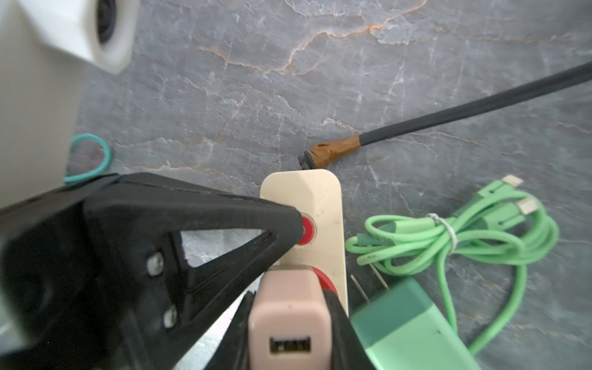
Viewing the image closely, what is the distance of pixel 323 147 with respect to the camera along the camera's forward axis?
0.138 metres

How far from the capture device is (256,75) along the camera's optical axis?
159 mm

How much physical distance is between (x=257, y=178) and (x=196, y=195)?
0.071 meters

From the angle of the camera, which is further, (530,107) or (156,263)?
(530,107)

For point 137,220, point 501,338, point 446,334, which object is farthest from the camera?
point 501,338

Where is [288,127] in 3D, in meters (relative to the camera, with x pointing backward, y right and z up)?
(-0.150, -0.001, 0.038)

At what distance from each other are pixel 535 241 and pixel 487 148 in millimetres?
51

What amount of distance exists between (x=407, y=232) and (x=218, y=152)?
0.136 metres

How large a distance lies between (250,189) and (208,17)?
14.0 cm

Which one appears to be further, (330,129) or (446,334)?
(330,129)

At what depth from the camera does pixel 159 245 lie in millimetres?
73

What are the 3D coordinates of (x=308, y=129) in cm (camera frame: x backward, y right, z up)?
(-14.7, 1.4, 3.6)

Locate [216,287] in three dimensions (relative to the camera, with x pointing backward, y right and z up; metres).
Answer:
(-0.091, -0.032, -0.042)

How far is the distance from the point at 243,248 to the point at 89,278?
0.059 m

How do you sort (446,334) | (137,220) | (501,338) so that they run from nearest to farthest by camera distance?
(137,220), (446,334), (501,338)

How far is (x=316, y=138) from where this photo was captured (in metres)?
0.145

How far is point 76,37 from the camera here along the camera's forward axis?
0.057 metres

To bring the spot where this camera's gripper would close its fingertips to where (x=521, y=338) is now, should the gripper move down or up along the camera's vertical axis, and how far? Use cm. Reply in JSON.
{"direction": "down", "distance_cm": 2.7}

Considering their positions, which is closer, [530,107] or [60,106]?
[60,106]

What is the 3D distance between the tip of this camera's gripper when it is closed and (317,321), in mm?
34

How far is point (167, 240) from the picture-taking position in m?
0.082

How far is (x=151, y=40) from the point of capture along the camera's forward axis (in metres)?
0.184

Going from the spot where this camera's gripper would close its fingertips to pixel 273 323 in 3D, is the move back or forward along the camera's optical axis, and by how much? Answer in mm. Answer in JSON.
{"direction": "back", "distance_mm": 31}

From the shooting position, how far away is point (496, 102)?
12.3cm

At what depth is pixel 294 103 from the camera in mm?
151

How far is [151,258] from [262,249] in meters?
0.044

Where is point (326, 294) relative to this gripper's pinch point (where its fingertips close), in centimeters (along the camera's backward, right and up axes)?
(0.5, 1.6, 0.6)
